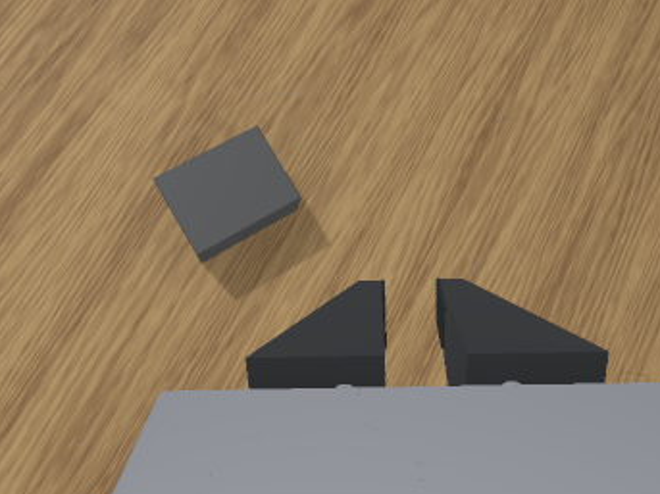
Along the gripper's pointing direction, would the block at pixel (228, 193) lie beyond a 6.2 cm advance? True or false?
true
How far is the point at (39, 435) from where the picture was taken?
25.6 cm
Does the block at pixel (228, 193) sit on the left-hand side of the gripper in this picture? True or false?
true
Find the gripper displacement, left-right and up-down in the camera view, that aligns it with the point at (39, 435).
left by 14.5 cm, then down by 8.4 cm
